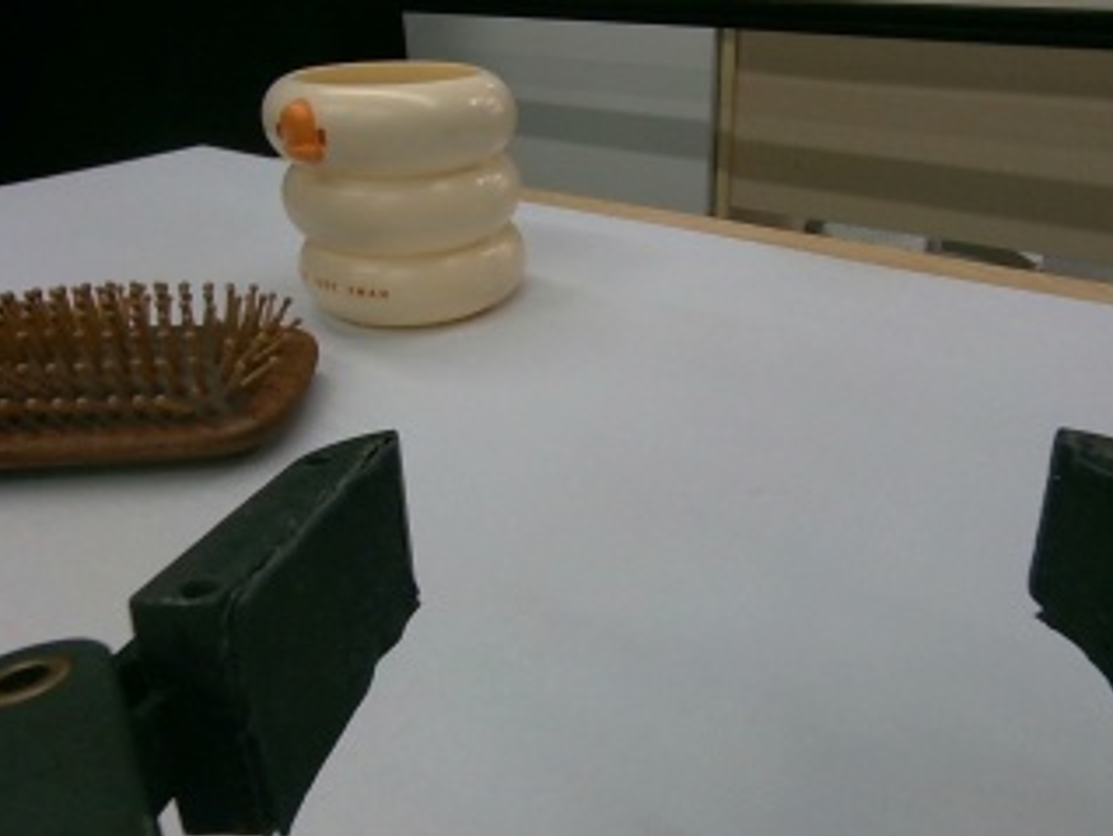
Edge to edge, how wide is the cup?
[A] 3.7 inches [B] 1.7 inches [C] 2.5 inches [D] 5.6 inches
A
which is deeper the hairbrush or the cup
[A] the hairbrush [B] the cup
B
